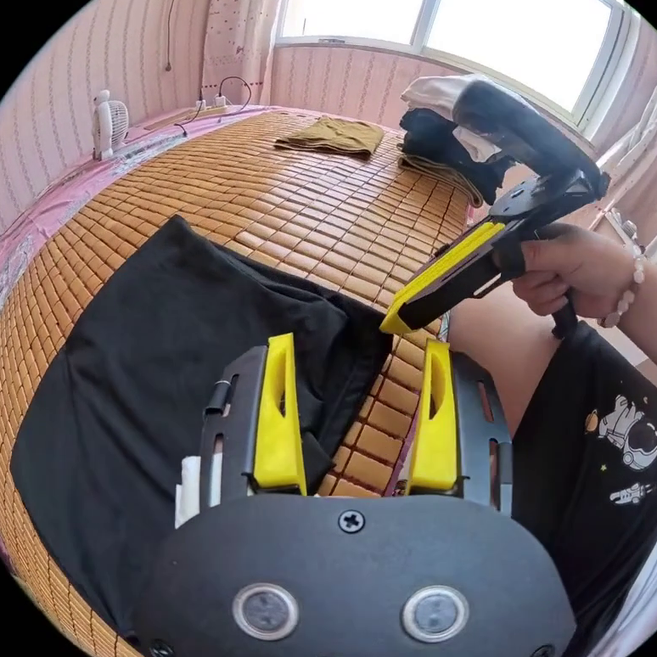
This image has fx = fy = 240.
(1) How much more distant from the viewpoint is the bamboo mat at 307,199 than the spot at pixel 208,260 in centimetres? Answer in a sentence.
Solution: My estimate is 9.6 centimetres.
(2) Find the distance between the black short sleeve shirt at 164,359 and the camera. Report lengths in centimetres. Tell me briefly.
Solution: Depth: 20.6 centimetres.
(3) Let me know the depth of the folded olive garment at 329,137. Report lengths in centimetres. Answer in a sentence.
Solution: The camera is 51.2 centimetres from the folded olive garment at 329,137.
